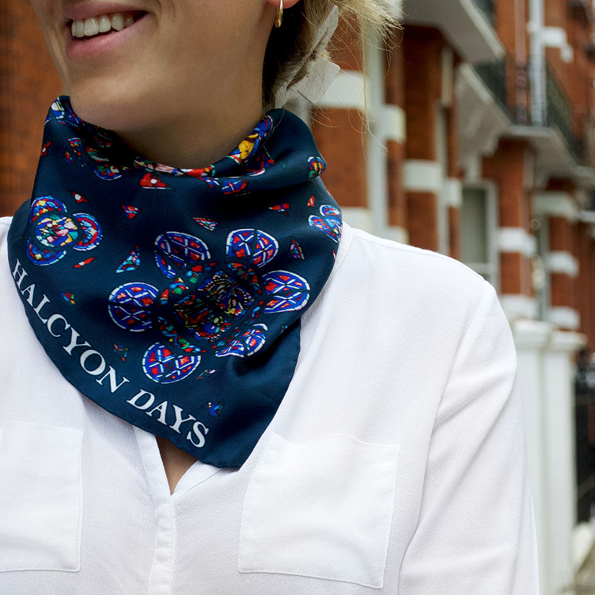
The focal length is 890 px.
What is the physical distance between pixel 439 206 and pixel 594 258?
722 inches

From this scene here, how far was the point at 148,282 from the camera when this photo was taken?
54.9 inches

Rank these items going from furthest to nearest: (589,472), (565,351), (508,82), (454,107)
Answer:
(508,82) → (454,107) → (589,472) → (565,351)

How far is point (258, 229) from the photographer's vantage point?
1447 mm

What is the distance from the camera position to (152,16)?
130cm

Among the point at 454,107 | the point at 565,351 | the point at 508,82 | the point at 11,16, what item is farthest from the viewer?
the point at 508,82

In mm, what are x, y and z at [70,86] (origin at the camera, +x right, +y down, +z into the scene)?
(-345, -320, 1356)

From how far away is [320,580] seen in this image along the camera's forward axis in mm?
1269

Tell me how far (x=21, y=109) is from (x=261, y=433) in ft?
12.1

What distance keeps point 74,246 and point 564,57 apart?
1939 centimetres

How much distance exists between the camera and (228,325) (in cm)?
143

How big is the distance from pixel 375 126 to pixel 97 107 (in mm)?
6538

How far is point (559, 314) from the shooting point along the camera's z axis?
18535 millimetres

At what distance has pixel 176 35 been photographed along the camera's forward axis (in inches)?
51.4

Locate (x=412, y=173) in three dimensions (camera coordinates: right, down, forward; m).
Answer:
(1.19, -1.29, 9.28)

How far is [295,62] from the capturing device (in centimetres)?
172

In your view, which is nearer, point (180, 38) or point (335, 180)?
point (180, 38)

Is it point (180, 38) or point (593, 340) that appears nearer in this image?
point (180, 38)

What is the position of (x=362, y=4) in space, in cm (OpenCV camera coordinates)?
(12, -55, 168)

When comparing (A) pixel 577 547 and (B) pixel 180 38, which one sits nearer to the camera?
(B) pixel 180 38

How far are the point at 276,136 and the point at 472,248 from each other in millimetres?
13130

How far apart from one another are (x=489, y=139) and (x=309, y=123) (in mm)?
6592

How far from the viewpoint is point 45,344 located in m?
1.33
